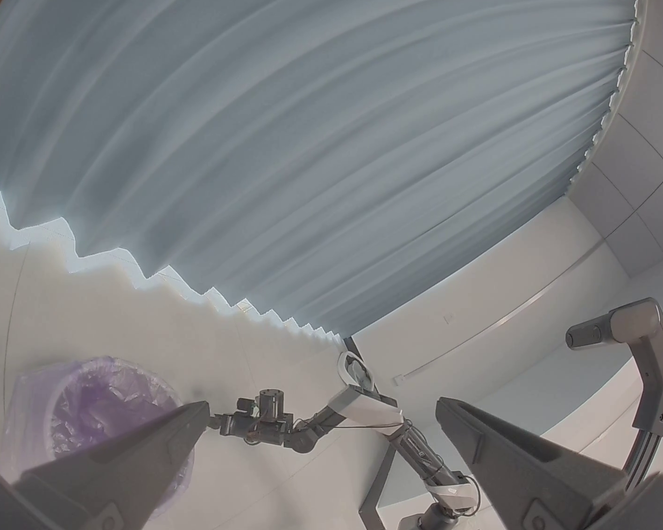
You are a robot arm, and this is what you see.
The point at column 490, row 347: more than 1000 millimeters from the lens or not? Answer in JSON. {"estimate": true}
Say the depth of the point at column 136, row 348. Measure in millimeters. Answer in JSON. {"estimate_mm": 500}
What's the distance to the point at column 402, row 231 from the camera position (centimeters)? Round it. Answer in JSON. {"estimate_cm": 113}
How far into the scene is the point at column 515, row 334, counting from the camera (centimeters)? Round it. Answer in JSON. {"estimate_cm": 178}
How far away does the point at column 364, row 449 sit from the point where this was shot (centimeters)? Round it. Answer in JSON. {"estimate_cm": 128}
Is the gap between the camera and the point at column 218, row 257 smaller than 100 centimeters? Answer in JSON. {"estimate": true}
